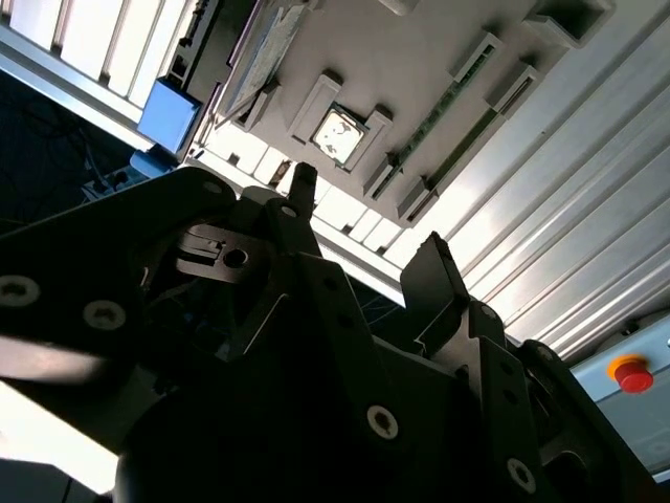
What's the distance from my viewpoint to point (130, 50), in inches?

12.5 inches, roughly.

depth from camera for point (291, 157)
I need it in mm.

Depth: 347 millimetres.

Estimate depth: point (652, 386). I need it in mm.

Its depth is about 416 millimetres.

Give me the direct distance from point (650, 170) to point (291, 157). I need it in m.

Roughly 0.295 metres in a straight line.

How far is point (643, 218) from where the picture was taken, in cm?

Roughly 35.7 centimetres from the viewpoint.

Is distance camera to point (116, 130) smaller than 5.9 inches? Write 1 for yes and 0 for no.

0

